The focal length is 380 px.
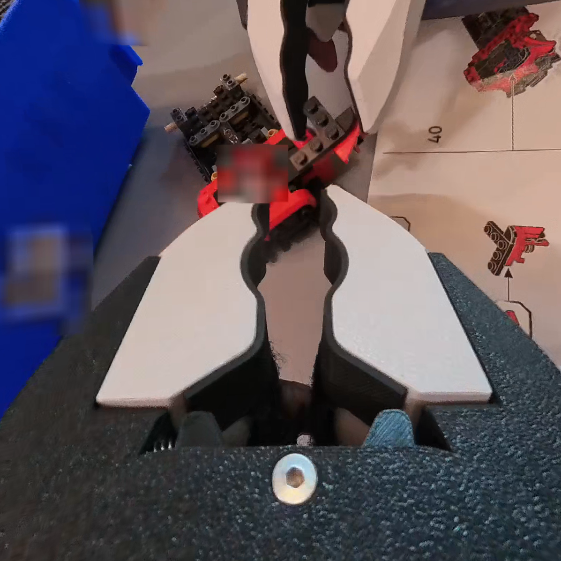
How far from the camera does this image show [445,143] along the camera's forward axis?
171 millimetres

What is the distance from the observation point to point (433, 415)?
2.56 inches

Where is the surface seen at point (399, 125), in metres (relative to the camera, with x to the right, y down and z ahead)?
(0.062, -0.082, 0.184)

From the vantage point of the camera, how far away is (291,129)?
0.495 ft

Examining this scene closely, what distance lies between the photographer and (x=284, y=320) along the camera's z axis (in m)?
0.180

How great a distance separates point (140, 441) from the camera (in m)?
0.064

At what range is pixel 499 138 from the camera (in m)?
0.162

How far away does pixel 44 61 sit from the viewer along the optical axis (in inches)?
7.08

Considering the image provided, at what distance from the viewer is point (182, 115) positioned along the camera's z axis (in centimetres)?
23.1

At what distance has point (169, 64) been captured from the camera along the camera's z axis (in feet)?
0.934

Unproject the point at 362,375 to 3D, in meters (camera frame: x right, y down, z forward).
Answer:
(0.015, 0.016, 0.071)

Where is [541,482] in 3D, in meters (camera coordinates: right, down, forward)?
(0.036, 0.027, 0.056)

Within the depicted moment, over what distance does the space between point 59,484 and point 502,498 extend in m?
0.060
